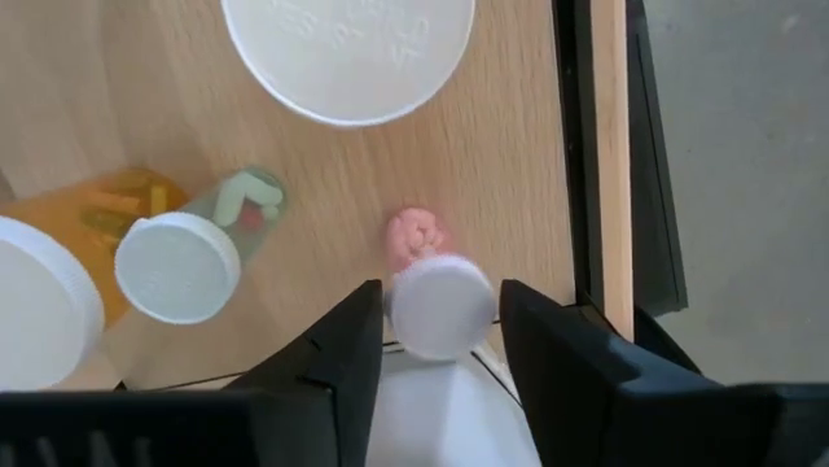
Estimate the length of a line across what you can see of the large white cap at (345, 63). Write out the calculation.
True size ≈ 4.2 cm
Edge pixels: (244, 63), (459, 63)
Size in pixels = 459 - 244 = 215 px
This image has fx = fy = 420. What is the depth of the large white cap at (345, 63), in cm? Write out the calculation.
Distance from the camera = focal length · true size / size in pixels = 420 · 4.2 / 215 = 8.2 cm
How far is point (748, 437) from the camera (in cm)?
4.0
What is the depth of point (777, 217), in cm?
74.3
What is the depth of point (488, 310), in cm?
10.5
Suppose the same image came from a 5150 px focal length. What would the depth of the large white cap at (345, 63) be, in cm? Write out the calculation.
Distance from the camera = focal length · true size / size in pixels = 5150 · 4.2 / 215 = 100.6 cm
